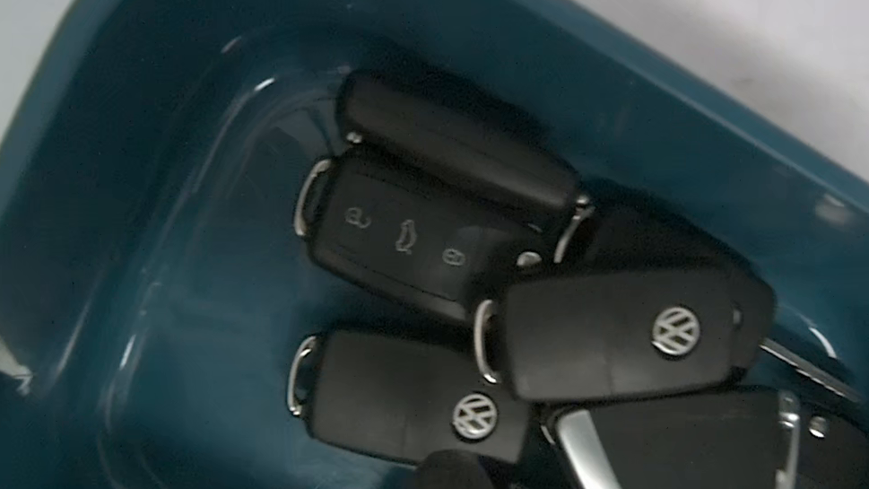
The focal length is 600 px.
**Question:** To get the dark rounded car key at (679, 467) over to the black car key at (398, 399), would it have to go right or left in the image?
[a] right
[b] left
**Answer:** b

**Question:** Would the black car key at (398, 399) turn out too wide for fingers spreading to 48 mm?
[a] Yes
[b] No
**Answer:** b

